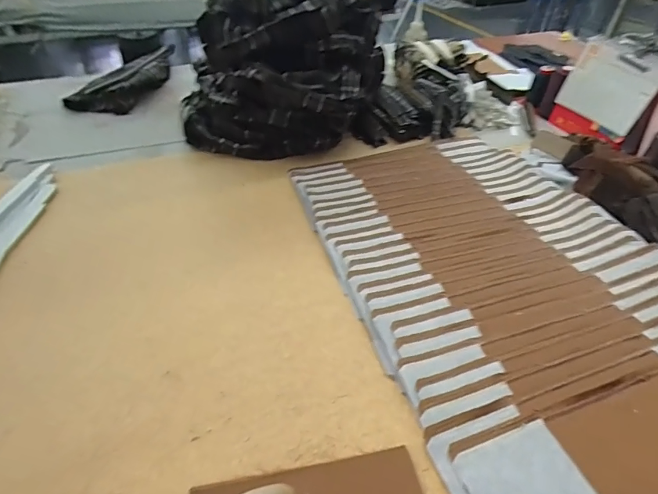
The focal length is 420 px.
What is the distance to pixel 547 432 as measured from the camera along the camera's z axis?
0.420 meters

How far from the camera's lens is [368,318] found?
20.89 inches

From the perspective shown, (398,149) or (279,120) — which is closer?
(279,120)

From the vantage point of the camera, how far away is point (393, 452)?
416mm

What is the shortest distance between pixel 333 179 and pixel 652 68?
587mm

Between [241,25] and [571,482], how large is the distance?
728 millimetres

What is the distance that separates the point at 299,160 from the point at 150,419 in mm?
527

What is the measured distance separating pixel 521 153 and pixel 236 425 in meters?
0.707

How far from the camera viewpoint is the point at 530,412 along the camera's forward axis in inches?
17.27

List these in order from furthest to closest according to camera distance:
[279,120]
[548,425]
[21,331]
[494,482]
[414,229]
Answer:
[279,120] → [414,229] → [21,331] → [548,425] → [494,482]

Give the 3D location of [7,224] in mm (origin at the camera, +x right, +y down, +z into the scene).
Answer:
(-470, -34, 617)

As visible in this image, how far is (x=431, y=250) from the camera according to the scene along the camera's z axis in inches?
24.56

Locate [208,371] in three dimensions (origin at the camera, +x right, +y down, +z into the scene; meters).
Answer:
(-0.135, 0.140, 0.474)

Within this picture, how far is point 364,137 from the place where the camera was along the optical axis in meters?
0.853

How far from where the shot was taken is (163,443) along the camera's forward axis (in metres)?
0.412

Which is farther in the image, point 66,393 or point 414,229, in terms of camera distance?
point 414,229

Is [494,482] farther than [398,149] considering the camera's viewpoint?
No

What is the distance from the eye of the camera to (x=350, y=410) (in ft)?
1.466

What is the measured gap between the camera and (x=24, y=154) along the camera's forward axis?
765 millimetres

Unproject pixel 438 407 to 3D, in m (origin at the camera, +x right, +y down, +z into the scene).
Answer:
(0.115, 0.167, 0.441)

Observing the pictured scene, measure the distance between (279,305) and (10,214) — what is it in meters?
0.432

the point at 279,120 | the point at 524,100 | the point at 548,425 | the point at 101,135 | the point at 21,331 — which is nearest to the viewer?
the point at 548,425

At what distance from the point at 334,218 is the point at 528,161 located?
391 millimetres
